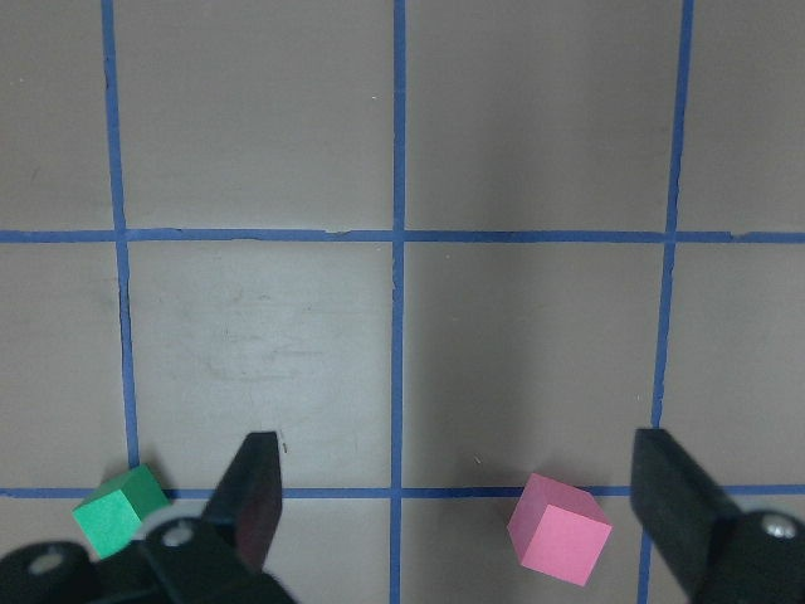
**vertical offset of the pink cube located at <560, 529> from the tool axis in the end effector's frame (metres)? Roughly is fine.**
Shift 0.22 m down.

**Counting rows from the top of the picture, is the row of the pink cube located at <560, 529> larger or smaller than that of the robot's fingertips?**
The row number is larger for the pink cube located at <560, 529>.

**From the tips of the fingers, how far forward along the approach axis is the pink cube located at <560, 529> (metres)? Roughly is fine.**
0.29 m.

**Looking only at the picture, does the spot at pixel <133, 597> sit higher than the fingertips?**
Nope.

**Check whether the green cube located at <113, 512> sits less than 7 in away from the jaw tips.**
nope

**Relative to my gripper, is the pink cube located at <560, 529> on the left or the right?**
My answer: right.

